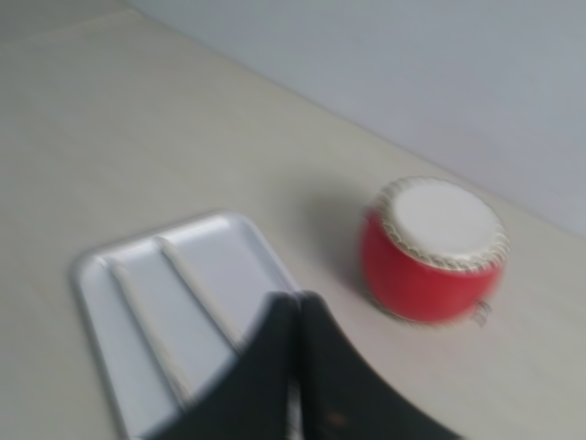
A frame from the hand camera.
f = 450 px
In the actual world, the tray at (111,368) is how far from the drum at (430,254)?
Approximately 29.5 centimeters.
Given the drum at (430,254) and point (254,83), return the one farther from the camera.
Point (254,83).
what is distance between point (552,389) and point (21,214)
Approximately 57.8 centimeters.
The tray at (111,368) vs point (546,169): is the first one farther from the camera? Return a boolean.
False
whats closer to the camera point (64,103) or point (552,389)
Point (552,389).
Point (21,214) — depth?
Approximately 51.2 centimeters.
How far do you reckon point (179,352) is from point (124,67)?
Approximately 53.5 centimeters.
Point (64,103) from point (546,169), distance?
Approximately 66.4 centimeters.
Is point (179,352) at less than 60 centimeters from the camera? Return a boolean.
True
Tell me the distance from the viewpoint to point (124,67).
Approximately 76.2 centimeters.
